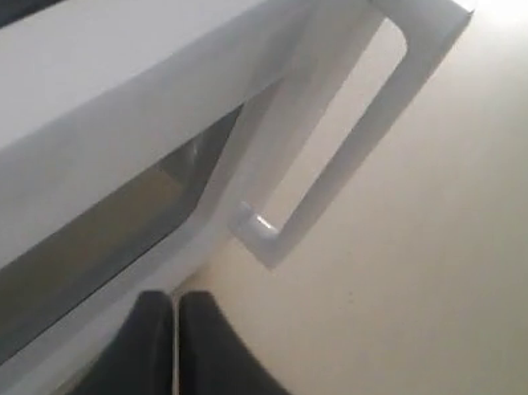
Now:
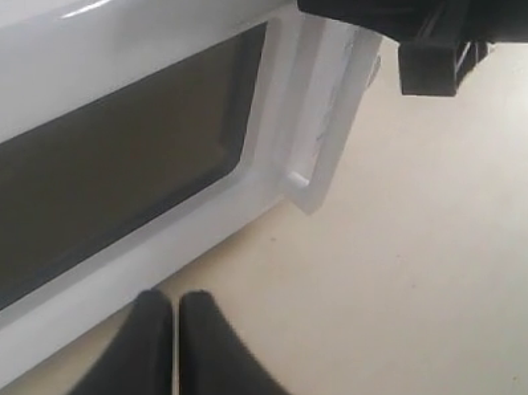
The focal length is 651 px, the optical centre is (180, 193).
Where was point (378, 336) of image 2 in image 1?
[319, 366]
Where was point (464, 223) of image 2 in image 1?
[397, 211]
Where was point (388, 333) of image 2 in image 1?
[328, 361]
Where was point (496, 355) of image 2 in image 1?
[439, 377]
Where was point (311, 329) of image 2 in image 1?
hidden
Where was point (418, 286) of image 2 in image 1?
[355, 297]
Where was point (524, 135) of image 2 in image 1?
[448, 97]
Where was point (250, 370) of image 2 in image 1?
on the gripper
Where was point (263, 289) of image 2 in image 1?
hidden
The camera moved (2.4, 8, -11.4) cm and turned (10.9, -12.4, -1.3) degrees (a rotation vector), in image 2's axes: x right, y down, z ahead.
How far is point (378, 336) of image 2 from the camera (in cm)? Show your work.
In image 1: (319, 366)
Lens distortion: small
With the camera's turn undone = (319, 366) rotated by (-10.9, 12.4, 1.3) degrees = (488, 533)
Parallax in y = 533 - 336 = 197 px
Pixels from centre = 533 - 193 = 340 px
Depth = (focal length · move down - pixels from centre · move ahead) / parallax = (651 · 8 - 340 · (-11.4)) / 197 = (5208 - (-3876)) / 197 = 9084 / 197 = 46.1 cm
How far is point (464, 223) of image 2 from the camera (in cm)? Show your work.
In image 1: (397, 211)
Lens distortion: small
With the camera's turn undone = (397, 211) rotated by (-10.9, 12.4, 1.3) degrees = (575, 354)
Parallax in y = 354 - 223 = 131 px
Pixels from centre = 354 - 193 = 161 px
Depth = (focal length · move down - pixels from centre · move ahead) / parallax = (651 · 8 - 161 · (-11.4)) / 131 = (5208 - (-1835.4)) / 131 = 7043.4 / 131 = 53.8 cm
